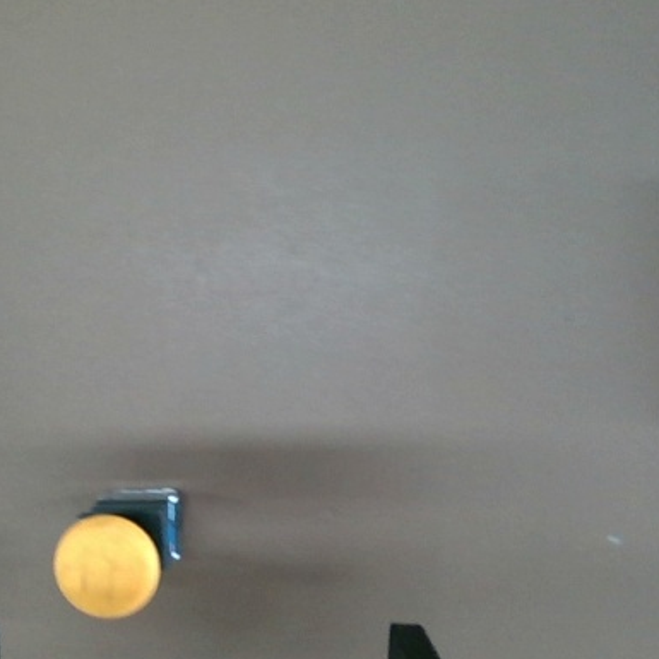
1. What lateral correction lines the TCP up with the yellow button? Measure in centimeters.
Left 4.0 centimetres
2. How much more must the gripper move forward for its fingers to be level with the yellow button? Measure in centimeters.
~8.0 centimetres
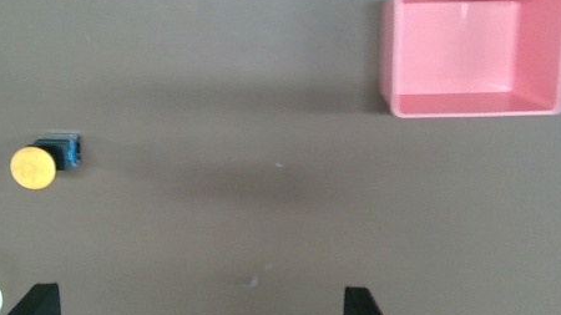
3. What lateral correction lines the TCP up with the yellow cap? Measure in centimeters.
Left 16.9 centimetres
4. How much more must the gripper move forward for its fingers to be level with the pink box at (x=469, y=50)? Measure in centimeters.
~31.7 centimetres
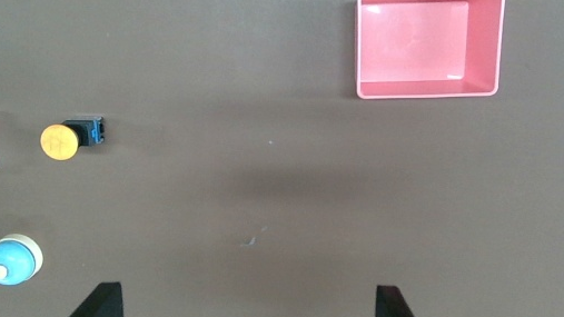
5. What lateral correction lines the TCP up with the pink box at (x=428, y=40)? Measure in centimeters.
Right 18.4 centimetres
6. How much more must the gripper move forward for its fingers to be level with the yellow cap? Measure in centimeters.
~29.8 centimetres
